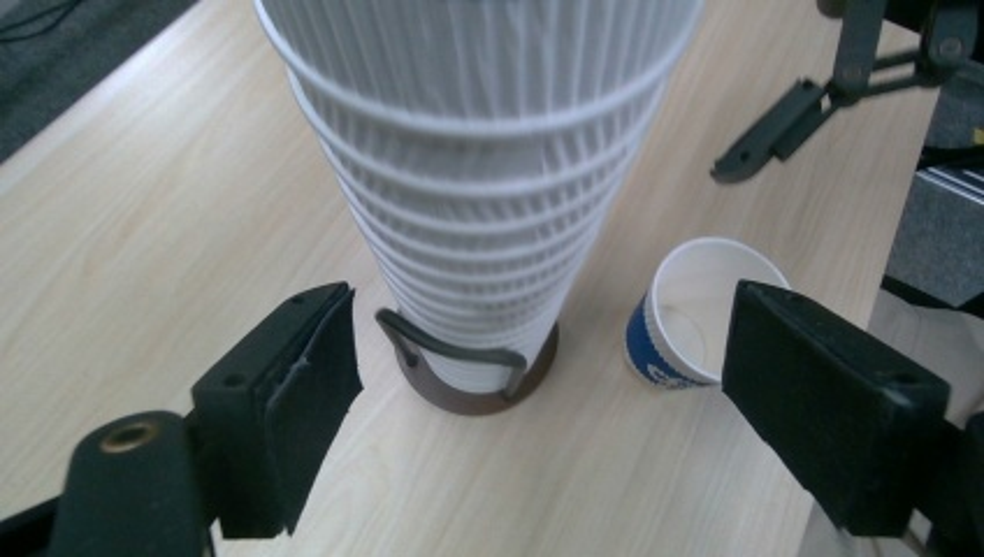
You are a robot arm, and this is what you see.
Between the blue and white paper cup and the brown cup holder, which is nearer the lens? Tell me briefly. The brown cup holder is the nearer one.
